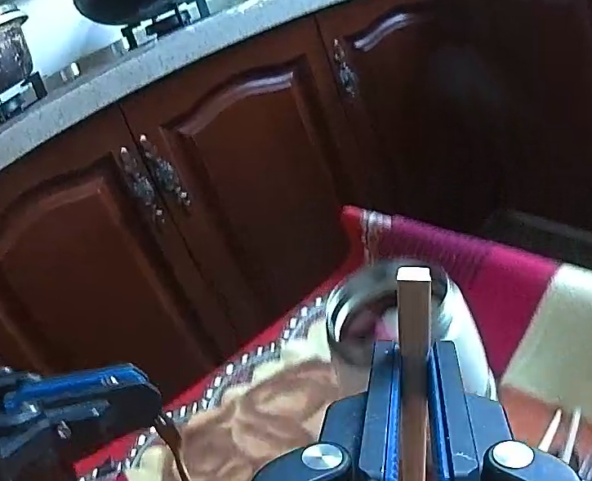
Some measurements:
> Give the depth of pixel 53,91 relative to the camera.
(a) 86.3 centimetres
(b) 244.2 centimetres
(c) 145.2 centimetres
a
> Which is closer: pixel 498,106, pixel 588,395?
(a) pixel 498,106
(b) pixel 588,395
b
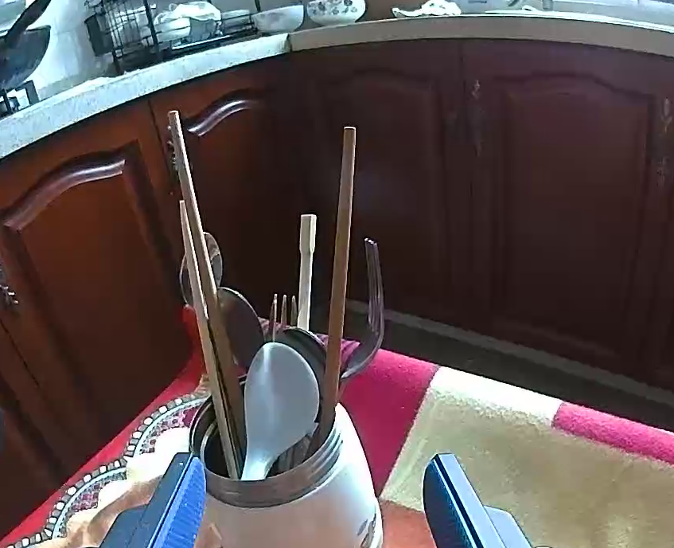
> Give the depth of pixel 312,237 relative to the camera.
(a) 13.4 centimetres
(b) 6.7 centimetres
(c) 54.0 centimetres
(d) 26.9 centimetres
d
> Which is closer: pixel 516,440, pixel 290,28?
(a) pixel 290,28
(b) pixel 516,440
b
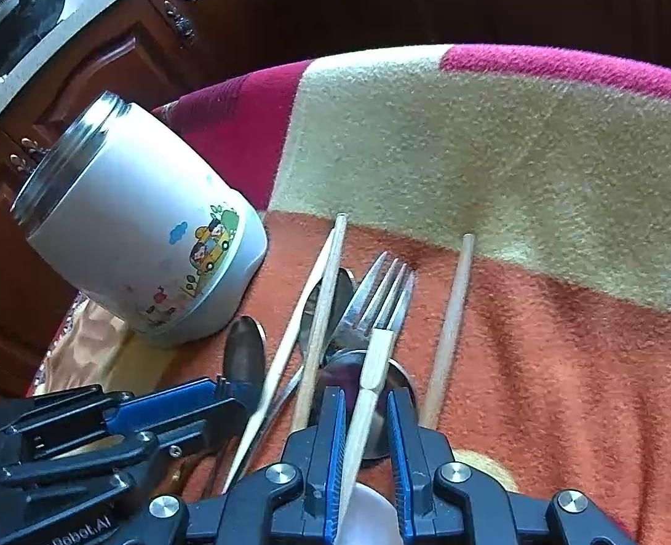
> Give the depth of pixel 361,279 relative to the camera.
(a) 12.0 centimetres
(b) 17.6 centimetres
b
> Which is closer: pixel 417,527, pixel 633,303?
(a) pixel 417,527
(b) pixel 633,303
a
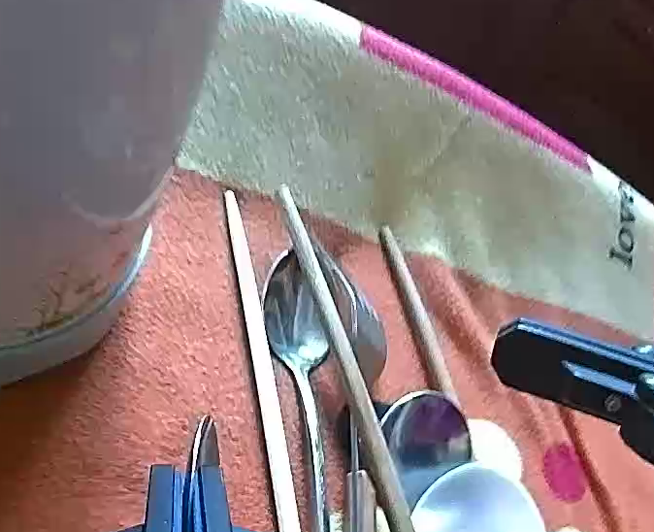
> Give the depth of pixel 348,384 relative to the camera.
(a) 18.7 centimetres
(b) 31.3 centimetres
a
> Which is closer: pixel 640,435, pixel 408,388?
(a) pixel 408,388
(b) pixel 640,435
b
